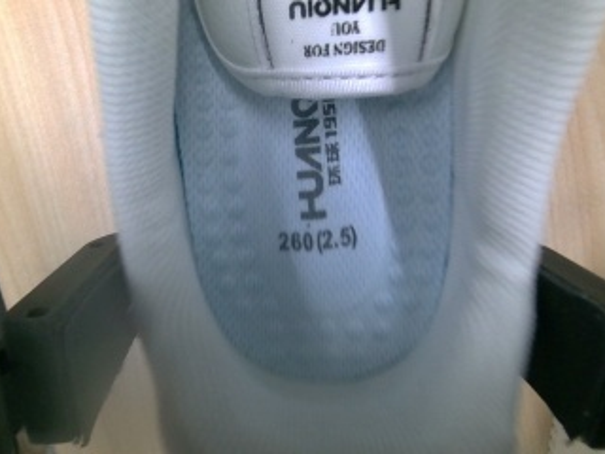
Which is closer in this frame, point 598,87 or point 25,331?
point 25,331

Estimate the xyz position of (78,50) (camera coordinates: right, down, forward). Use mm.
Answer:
(-81, -64, 142)

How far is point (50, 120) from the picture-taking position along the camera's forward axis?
0.146 meters

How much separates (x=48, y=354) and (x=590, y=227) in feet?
0.554

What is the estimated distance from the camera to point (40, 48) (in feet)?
0.464

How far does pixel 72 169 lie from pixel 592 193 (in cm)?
18.8

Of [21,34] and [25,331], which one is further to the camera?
[21,34]

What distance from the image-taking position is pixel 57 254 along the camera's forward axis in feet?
0.511

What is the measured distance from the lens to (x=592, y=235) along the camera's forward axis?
15.2 centimetres

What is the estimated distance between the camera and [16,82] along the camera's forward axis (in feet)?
0.471

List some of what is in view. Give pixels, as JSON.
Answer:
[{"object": "pale blue insole", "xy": [316, 218]}]

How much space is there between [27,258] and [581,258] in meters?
0.209

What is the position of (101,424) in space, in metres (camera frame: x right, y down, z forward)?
(-0.087, 0.085, 0.170)

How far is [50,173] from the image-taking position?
150mm

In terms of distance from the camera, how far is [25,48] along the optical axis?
5.57 inches

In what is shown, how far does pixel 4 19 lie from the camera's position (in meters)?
0.140

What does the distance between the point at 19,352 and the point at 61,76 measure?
11.9 centimetres
